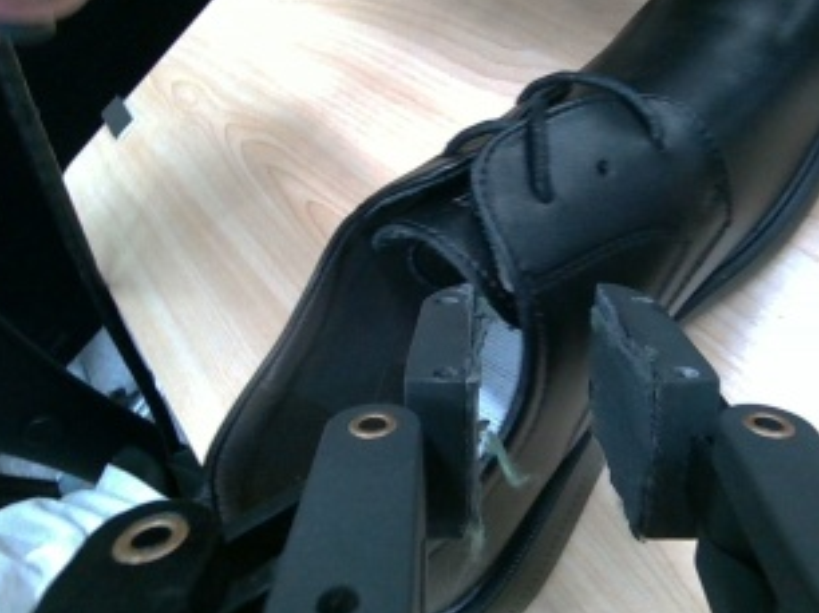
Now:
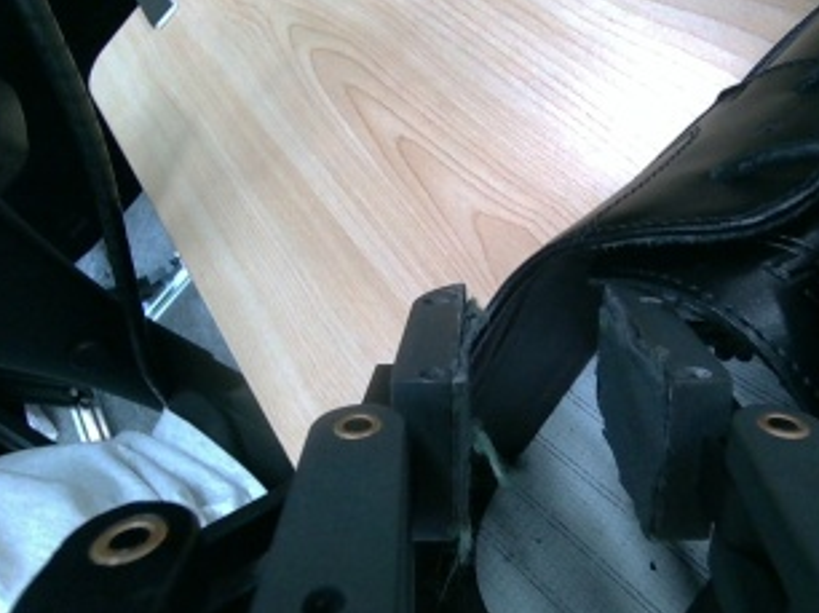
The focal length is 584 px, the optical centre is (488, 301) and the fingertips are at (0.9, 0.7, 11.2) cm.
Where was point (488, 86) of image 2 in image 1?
[377, 155]
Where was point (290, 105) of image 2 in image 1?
[223, 186]
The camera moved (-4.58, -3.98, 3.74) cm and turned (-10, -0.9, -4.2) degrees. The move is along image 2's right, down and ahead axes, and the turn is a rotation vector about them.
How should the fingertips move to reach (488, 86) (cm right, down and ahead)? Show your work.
In image 1: (377, 155)
Lens distortion: small
Corrected for the turn = (377, 155) rotated by (10, 0.9, 4.2) degrees = (395, 33)
Disparity in x = 395 - 488 = -93 px
Pixels from centre = 395 - 488 = -93 px
Depth = (focal length * move right - pixels from centre * move ahead) / disparity = (584 * (-4.58) - (-93) * 3.74) / (-93) = (-2674.72 - (-347.82)) / (-93) = -2326.9 / (-93) = 25.0 cm
Right of the camera = (x - centre x) * depth / focal length = (488 - 488) * 25.0 / 584 = 0.0 cm
Down from the camera = (y - centre y) * depth / focal length = (86 - 301) * 25.0 / 584 = -9.2 cm
Offset = (right, down, depth) - fingertips = (0.0, -9.2, 25.0) - (0.9, 0.7, 11.2) = (-0.9, -9.9, 13.8) cm
Is that point where the fingertips would close? no
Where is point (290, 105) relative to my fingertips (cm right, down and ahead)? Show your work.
In image 1: (223, 186)
Lens distortion: small
Corrected for the turn = (223, 186) rotated by (10, 0.9, 4.2) degrees = (233, 56)
Disparity in x = 233 - 290 = -57 px
Pixels from centre = 233 - 488 = -255 px
Depth = (focal length * move right - pixels from centre * move ahead) / disparity = (584 * (-4.58) - (-255) * 3.74) / (-57) = (-2674.72 - (-953.7)) / (-57) = -1721.02 / (-57) = 30.2 cm
Right of the camera = (x - centre x) * depth / focal length = (290 - 488) * 30.2 / 584 = -10.2 cm
Down from the camera = (y - centre y) * depth / focal length = (105 - 301) * 30.2 / 584 = -10.1 cm
Offset = (right, down, depth) - fingertips = (-10.2, -10.1, 30.2) - (0.9, 0.7, 11.2) = (-11.1, -10.8, 19.0) cm
Is that point where the fingertips would close? no
